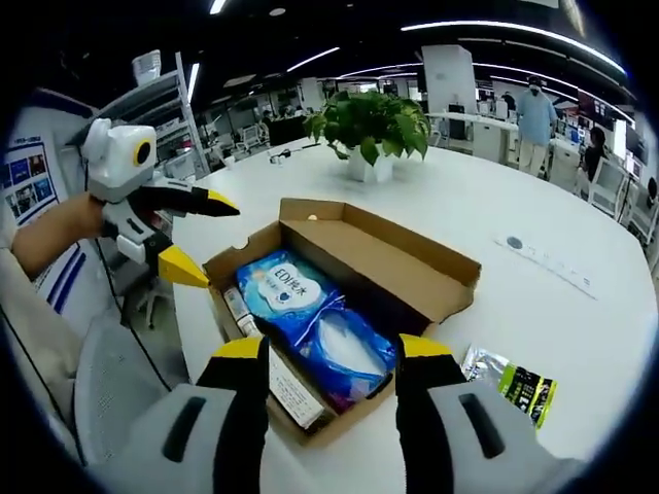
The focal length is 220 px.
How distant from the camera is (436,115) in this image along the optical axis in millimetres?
2753

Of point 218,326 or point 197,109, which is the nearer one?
point 218,326

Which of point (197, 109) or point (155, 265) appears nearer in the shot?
point (155, 265)

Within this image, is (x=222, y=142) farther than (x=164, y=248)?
Yes

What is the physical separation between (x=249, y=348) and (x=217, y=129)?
6568 millimetres

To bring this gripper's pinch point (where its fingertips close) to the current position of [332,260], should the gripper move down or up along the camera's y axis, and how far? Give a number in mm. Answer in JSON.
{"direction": "up", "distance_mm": 33}

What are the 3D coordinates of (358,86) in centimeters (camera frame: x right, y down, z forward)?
(80.9, -452.2, 507.1)

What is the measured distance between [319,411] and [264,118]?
6.463m

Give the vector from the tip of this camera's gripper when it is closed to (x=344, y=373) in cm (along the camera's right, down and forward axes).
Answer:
(0.1, 6.5, 4.8)

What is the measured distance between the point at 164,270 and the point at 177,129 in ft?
6.962

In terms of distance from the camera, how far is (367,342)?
0.701 ft

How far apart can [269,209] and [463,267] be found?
528 mm

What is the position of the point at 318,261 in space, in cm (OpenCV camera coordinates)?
(-1.7, 2.6, 30.5)

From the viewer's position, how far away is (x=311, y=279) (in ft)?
1.029

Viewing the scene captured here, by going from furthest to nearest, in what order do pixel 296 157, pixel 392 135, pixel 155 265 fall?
1. pixel 296 157
2. pixel 392 135
3. pixel 155 265

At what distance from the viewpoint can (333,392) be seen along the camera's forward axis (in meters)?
0.174

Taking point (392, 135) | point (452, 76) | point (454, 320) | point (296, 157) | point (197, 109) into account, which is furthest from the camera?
point (197, 109)

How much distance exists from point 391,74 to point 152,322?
702.2 centimetres

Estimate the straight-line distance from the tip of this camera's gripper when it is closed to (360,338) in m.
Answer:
0.106

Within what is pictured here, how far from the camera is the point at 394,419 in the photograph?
16.8cm

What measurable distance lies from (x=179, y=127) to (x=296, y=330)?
2.133 meters

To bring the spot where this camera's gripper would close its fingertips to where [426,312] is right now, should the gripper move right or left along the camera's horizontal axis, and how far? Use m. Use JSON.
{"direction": "right", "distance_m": 0.078}

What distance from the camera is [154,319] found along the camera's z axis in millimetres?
1257

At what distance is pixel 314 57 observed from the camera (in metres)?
4.111

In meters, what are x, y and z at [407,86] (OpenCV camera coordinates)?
(2.066, -4.231, 4.497)

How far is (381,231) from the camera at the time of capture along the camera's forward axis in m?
0.387

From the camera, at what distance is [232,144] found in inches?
194.03
